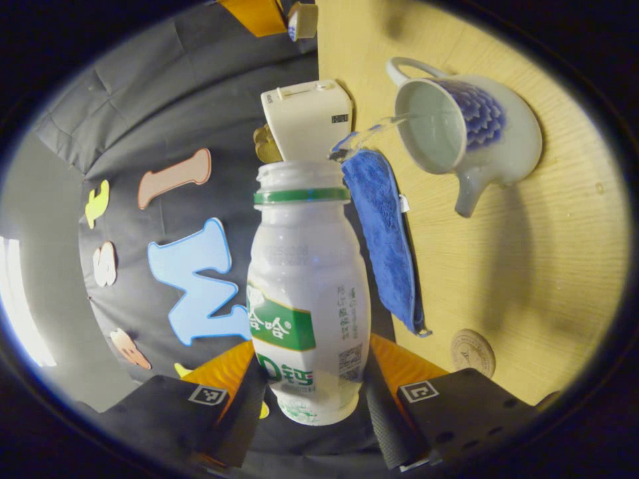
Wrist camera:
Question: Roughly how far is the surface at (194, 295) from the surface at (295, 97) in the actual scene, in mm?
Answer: 607mm

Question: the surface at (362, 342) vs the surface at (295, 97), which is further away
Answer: the surface at (295, 97)

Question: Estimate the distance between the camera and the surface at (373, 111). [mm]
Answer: 267mm

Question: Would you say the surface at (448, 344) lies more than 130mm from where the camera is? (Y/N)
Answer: Y

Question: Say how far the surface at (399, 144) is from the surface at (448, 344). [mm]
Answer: 320mm

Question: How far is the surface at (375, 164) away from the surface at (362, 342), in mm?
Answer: 294mm

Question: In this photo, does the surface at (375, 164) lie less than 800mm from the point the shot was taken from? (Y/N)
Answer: Y

